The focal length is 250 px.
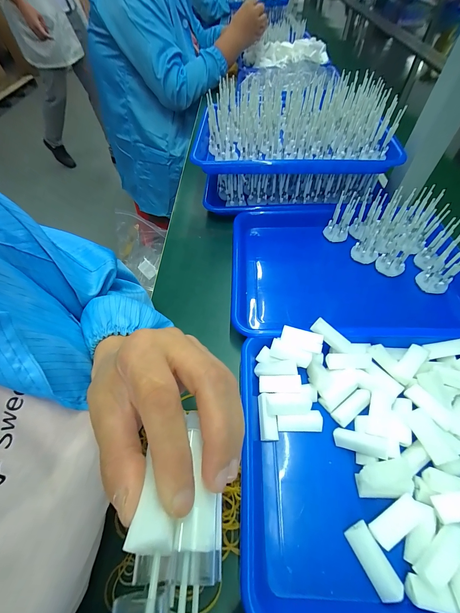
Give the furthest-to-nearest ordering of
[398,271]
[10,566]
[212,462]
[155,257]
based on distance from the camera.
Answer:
[155,257], [398,271], [10,566], [212,462]

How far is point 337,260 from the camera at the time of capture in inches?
16.41

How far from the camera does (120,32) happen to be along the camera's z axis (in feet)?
2.571

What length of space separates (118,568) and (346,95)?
68.0cm

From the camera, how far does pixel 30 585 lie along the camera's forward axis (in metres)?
0.145

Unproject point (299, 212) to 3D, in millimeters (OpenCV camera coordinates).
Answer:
(121, -163, 439)

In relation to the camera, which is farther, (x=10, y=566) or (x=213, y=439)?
(x=10, y=566)

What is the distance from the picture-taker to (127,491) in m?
0.104

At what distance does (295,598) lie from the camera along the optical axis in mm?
198

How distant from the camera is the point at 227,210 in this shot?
45.8 centimetres

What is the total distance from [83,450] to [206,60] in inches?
45.29

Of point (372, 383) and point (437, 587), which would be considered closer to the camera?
point (437, 587)

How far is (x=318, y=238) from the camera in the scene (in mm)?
437

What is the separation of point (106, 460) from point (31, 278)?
0.174 metres

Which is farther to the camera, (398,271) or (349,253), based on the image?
(349,253)

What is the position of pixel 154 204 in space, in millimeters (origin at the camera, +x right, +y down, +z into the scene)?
(-364, -494, 1225)

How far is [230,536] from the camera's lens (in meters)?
0.227

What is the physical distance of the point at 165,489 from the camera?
0.323 ft

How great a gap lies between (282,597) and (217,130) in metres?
0.580

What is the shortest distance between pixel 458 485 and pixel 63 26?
2.436 meters

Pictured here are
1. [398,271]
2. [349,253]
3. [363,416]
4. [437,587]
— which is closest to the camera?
[437,587]

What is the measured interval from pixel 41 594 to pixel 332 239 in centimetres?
48.6

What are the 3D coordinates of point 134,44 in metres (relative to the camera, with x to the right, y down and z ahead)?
(-0.298, -0.822, 0.793)
